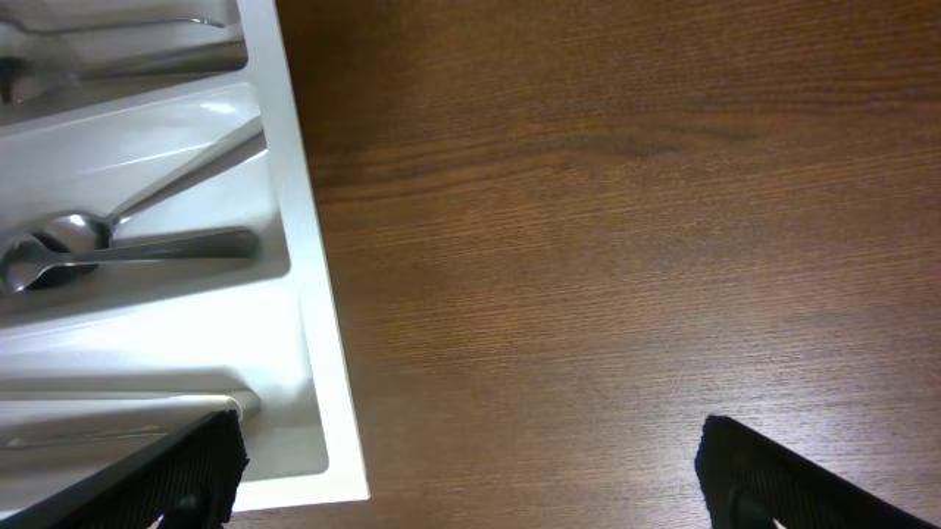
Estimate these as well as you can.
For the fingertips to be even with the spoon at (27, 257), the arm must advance 19.6 cm.
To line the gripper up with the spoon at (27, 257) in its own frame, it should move 27.6 cm to the left and 4.9 cm down.
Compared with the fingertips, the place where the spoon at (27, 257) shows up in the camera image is higher.
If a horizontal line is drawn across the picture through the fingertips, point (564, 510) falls below it.
